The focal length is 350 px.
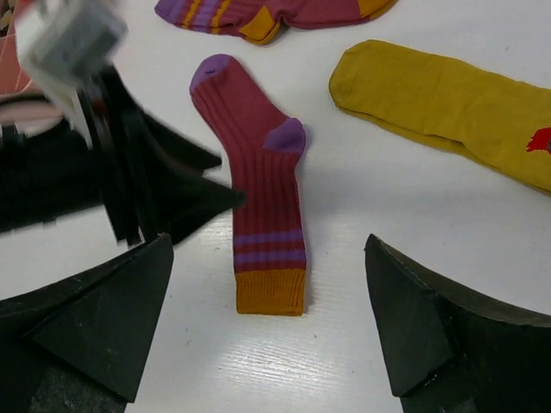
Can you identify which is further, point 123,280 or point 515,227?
point 515,227

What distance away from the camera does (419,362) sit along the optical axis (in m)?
0.090

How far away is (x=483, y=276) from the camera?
0.966 feet

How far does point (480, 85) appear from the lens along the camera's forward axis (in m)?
0.314

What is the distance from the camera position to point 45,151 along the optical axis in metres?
0.214

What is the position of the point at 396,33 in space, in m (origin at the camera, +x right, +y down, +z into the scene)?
(0.129, -0.185, 0.371)

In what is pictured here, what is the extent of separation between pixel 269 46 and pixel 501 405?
43.8cm

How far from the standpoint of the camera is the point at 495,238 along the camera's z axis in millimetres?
297

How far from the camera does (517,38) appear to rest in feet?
1.060

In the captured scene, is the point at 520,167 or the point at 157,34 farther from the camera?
the point at 157,34

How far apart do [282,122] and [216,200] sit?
16.2 cm

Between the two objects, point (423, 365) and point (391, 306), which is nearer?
point (423, 365)

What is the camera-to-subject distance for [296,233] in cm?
36.2

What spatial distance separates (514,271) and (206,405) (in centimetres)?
31.9

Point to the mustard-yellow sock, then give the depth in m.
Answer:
[443,106], 0.325 m

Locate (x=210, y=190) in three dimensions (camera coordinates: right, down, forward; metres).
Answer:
(-0.047, -0.012, 0.257)

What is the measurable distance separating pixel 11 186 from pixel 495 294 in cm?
35.6

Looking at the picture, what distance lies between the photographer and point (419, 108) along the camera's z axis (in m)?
0.335
